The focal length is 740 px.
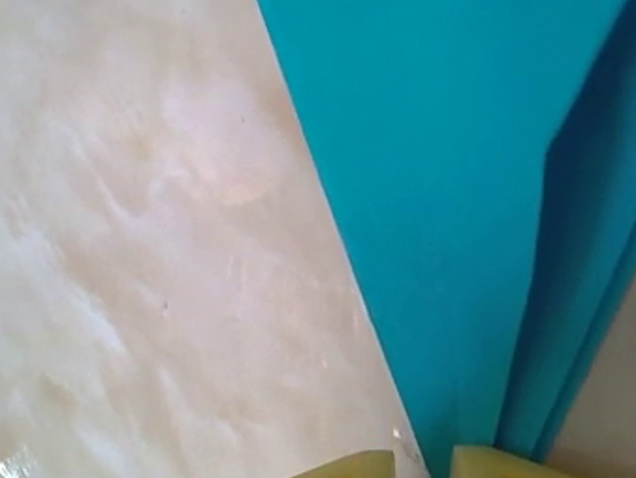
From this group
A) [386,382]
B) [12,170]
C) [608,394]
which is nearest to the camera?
[608,394]

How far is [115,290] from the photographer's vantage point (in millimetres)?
134

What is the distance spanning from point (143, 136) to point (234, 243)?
0.081ft

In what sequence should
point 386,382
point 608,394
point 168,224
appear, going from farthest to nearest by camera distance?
point 168,224
point 386,382
point 608,394

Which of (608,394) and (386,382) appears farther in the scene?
(386,382)

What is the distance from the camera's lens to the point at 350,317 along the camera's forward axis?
101 millimetres

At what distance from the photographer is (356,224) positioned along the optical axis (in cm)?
9.8

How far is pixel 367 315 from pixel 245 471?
1.50 inches

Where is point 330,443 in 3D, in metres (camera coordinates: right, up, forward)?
(0.002, -0.029, 0.108)

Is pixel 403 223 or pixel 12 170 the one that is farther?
pixel 12 170

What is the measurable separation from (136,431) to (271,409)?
0.115 ft

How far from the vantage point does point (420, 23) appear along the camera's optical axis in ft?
0.28

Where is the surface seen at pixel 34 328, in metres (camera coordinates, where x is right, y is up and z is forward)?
(-0.054, -0.017, 0.153)

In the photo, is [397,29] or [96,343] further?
[96,343]

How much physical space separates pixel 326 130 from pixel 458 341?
0.03m

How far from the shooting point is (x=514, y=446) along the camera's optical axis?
0.09 m

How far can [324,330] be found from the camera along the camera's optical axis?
0.10 meters

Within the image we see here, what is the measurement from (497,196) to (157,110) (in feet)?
0.20

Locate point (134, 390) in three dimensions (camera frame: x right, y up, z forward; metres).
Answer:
(-0.031, -0.026, 0.135)

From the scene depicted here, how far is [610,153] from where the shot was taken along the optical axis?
7.4cm

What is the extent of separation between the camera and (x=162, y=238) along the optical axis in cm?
12.4

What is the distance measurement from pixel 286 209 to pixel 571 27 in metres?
0.05

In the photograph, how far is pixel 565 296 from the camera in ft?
0.26
